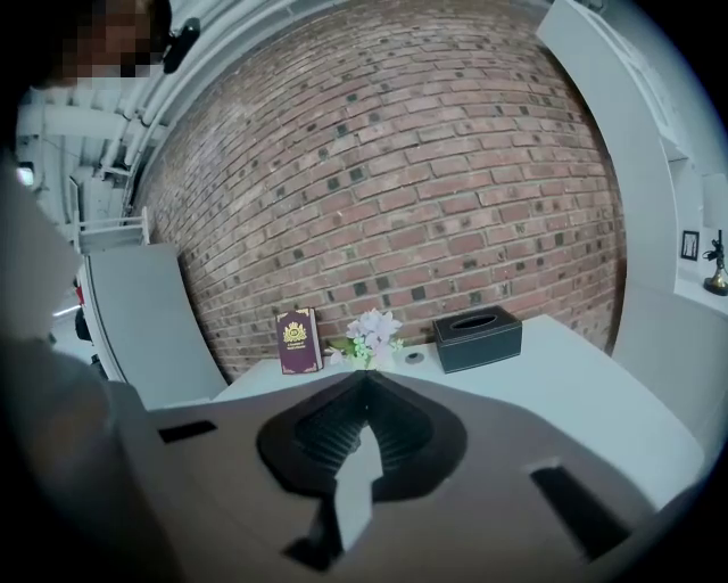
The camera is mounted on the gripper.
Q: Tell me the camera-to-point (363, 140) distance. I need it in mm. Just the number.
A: 446
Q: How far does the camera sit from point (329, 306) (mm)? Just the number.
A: 597
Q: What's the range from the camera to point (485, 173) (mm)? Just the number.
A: 402
